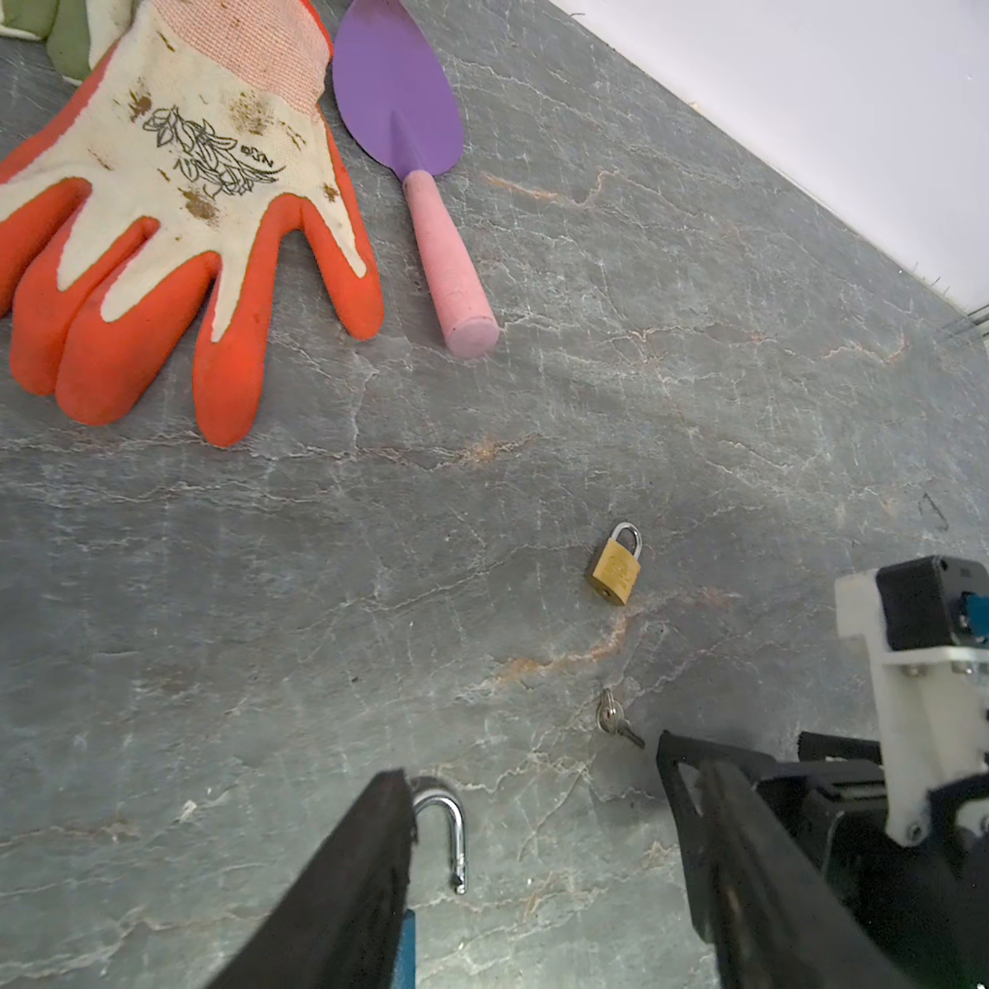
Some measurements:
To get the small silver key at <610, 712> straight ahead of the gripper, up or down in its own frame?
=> Down.
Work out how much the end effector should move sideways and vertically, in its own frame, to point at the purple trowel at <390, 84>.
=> Left: 8.1 cm and up: 13.6 cm.
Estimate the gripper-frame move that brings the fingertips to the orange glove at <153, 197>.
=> Left: 14.7 cm, up: 8.5 cm and forward: 17.6 cm.
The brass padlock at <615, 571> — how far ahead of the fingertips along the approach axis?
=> 18.0 cm.
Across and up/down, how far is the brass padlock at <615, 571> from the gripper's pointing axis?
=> Right: 3.9 cm and down: 8.0 cm.
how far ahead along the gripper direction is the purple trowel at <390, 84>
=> 30.5 cm.
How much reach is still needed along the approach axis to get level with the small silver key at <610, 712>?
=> 14.0 cm.
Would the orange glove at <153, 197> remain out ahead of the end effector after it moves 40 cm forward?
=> No.
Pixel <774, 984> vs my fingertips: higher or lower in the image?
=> Lower.
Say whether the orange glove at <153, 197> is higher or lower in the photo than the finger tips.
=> Higher.
